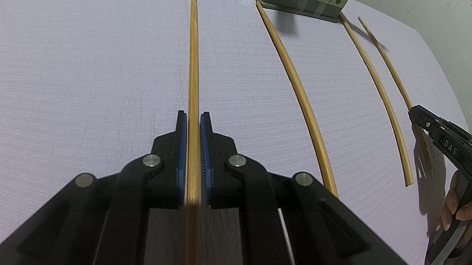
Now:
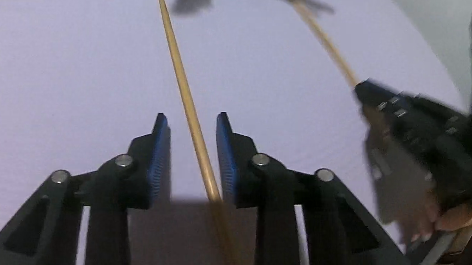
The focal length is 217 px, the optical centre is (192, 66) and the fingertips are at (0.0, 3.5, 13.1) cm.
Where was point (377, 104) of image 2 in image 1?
[425, 122]
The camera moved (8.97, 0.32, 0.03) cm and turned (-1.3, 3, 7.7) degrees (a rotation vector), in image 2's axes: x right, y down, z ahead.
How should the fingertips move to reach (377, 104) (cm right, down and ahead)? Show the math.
In image 1: (425, 122)
Lens distortion: too large to triangulate
Depth by eye ≈ 13.5 cm
Right of the camera ≈ 16.1 cm
Down from the camera ≈ 3.3 cm
Offset = (right, down, depth) - fingertips = (16.1, 3.3, 13.5) - (0.0, 3.5, 13.1) = (16.1, -0.2, 0.4) cm
If I closed now, would that point be between the fingertips? no
